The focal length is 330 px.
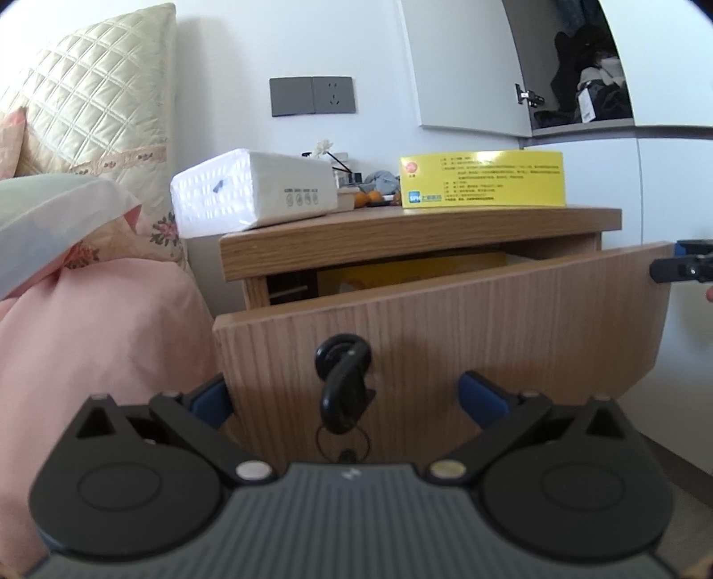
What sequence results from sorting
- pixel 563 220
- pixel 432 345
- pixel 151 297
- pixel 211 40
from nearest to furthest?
1. pixel 432 345
2. pixel 563 220
3. pixel 151 297
4. pixel 211 40

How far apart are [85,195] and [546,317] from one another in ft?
1.232

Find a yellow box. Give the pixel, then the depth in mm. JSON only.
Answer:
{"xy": [484, 179], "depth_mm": 277}

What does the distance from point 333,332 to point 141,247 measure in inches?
17.50

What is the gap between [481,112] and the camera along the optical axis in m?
0.674

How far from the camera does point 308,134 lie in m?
0.598

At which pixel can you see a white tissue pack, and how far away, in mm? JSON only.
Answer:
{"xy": [254, 194], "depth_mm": 210}

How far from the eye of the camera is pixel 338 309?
0.123 m

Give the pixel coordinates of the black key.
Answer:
(343, 383)

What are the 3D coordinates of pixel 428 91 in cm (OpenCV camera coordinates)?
(16.7, -46.1, 62.7)

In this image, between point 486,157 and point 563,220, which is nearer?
point 563,220

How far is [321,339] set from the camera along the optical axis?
0.402 ft

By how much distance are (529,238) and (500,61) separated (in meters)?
0.750

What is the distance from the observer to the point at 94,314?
0.178 meters

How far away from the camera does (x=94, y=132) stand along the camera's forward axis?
346mm

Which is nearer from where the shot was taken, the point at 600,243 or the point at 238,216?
the point at 238,216

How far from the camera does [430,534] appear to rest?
0.141ft

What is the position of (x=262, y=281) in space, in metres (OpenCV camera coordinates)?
(-0.060, -0.010, 0.211)

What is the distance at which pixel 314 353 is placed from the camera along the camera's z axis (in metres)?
0.122
